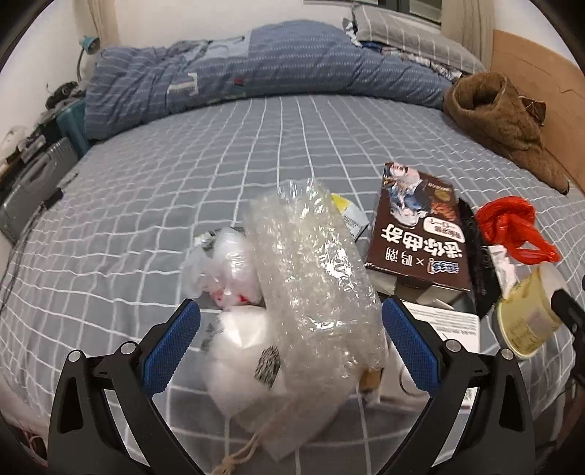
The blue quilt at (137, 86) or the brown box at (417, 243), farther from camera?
blue quilt
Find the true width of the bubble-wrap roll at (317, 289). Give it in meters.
0.061
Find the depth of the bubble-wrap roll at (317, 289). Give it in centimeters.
12.1
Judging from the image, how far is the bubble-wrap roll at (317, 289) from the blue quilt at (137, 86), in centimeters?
93.4
